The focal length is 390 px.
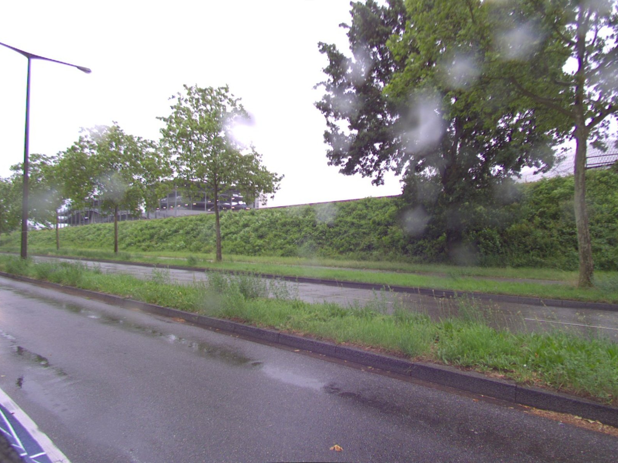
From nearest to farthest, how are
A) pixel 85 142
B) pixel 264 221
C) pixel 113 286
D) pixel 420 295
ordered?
1. pixel 113 286
2. pixel 420 295
3. pixel 85 142
4. pixel 264 221

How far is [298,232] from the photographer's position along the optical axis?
127 feet

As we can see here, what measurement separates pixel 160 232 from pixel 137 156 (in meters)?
27.9

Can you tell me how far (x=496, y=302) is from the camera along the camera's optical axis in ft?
34.1

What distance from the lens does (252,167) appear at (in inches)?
953

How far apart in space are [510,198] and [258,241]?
24.4 m

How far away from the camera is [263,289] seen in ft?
26.9

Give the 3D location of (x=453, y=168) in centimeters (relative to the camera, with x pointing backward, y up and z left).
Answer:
(-2414, 387, -910)

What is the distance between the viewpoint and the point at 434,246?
27.2 m

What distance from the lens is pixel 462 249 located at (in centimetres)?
2444

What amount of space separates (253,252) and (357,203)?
446 inches

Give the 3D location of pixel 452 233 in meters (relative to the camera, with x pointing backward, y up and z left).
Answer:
(-22.57, -0.10, -8.47)

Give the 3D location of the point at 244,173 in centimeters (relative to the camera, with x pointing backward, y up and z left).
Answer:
(-2198, 323, 368)

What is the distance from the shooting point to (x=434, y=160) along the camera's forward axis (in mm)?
19853

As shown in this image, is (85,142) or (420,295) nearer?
(420,295)

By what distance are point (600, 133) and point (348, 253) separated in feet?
65.2

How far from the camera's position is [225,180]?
23750 millimetres

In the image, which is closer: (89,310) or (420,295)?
(89,310)

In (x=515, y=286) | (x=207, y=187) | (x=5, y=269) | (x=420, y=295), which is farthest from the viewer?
(x=207, y=187)

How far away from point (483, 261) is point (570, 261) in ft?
13.8

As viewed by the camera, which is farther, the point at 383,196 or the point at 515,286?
the point at 383,196

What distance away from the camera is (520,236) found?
77.6 ft

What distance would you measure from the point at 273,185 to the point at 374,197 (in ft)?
47.9
